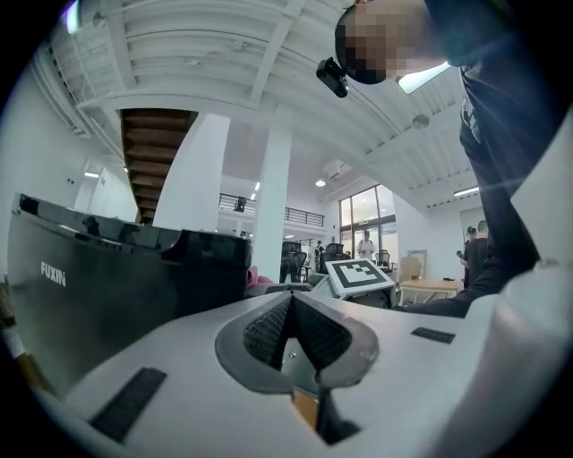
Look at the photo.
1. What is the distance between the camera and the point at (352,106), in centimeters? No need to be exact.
126 centimeters
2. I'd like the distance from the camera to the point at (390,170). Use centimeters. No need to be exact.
230 centimeters
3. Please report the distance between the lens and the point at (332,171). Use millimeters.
5948 millimeters
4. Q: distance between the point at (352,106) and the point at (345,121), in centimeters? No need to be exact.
24 centimeters
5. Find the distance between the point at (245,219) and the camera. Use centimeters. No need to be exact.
673 centimeters
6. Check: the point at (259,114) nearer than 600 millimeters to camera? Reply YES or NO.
NO
